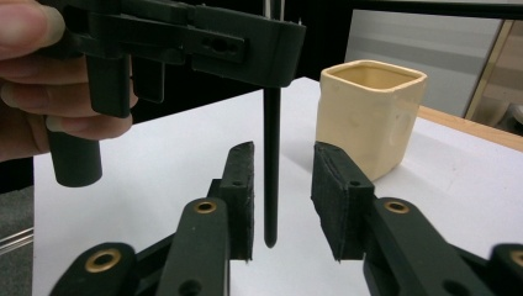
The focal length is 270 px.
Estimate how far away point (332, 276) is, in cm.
20.3
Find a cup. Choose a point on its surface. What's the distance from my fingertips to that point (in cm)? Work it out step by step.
Where the fingertips would meet: at (281, 168), depth ≈ 11.2 cm
Cup: at (385, 107), depth ≈ 23.5 cm
Forward = object depth − fingertip depth = 23.5 − 11.2 = 12.3 cm
Right of the fingertips ≈ 10.1 cm
Down from the fingertips ≈ -4.4 cm
Total distance = √(forward² + right² + down²) = √(12.3² + 10.1² + (-4.4)²) = 16.5 cm
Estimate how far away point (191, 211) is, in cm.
6.7
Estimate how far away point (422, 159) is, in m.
0.327
